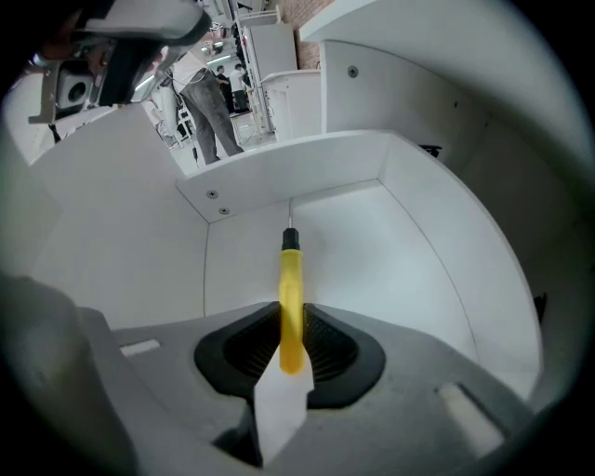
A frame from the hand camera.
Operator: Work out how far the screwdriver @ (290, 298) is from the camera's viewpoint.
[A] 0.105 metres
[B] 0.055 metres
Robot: A
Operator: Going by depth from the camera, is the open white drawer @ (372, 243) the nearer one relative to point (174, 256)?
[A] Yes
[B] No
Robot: B
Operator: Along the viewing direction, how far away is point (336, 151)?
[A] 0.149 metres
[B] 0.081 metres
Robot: A
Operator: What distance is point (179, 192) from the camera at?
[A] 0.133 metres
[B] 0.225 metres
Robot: A
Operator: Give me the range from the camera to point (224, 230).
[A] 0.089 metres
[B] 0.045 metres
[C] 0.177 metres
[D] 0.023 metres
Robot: C
